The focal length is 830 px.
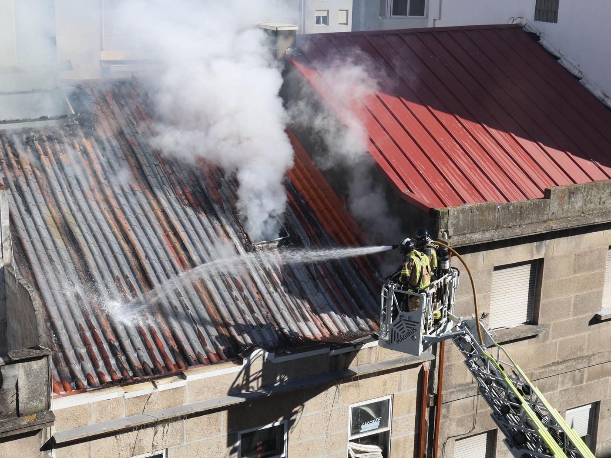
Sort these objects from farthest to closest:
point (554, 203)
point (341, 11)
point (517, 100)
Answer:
1. point (341, 11)
2. point (517, 100)
3. point (554, 203)

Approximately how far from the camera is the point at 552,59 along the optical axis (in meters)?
17.8

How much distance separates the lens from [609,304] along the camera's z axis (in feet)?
49.9

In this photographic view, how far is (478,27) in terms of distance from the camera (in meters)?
17.8

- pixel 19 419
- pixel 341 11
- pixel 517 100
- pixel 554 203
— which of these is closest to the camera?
pixel 19 419

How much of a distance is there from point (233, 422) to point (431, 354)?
132 inches

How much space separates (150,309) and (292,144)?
15.1 ft

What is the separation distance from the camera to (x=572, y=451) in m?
11.3

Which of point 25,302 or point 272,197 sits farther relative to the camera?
point 272,197

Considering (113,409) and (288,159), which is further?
(288,159)

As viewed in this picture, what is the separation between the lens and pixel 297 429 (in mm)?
11811

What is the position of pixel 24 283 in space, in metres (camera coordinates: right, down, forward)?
(-3.55, 0.69, 10.41)

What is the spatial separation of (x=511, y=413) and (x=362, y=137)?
205 inches

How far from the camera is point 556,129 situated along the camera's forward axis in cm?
1592

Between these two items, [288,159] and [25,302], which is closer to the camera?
[25,302]

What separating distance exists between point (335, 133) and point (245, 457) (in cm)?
567

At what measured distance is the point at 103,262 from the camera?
1201 centimetres

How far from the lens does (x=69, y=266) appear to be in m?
11.7

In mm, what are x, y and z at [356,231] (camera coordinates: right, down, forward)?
(834, 35, 13835)

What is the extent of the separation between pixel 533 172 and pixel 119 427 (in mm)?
8535

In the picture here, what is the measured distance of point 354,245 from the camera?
44.8ft

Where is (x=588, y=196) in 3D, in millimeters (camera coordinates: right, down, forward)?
(4683, -538, 14079)

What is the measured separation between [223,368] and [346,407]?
2.20 meters
